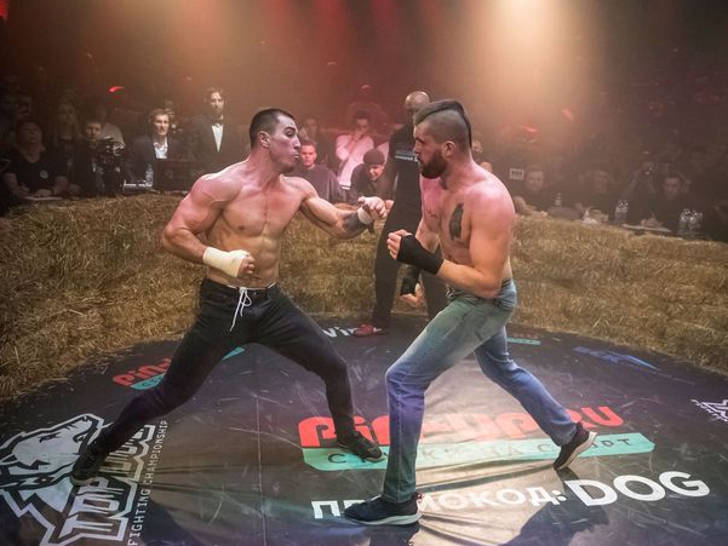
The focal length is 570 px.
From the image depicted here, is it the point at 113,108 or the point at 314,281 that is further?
the point at 113,108

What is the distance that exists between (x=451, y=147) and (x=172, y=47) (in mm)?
9594

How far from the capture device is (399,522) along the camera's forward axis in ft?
8.30

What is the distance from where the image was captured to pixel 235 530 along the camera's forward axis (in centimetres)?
250

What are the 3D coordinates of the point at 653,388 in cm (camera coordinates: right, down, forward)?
(225, 89, 436)

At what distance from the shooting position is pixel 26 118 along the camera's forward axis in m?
6.53

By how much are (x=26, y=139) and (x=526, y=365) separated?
5.17 meters

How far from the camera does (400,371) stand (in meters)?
2.55

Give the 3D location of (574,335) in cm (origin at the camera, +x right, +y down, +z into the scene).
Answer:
(208, 62, 558)

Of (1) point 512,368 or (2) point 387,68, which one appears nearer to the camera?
(1) point 512,368

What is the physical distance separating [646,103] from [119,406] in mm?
11186

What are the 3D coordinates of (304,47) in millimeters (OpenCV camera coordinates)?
(-1177, -4493, 11441)

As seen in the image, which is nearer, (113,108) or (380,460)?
(380,460)

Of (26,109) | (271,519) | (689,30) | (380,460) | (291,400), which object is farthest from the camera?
(689,30)

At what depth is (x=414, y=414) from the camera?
8.22 ft

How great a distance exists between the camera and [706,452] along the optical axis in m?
3.38

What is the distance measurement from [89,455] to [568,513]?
7.66 feet

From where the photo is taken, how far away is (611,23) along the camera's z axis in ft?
36.9

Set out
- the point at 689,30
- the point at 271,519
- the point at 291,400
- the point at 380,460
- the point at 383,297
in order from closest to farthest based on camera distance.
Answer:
the point at 271,519, the point at 380,460, the point at 291,400, the point at 383,297, the point at 689,30

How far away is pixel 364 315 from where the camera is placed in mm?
5917

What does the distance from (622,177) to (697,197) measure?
1135 millimetres

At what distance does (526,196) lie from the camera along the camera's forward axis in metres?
7.28

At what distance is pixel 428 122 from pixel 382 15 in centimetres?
1010
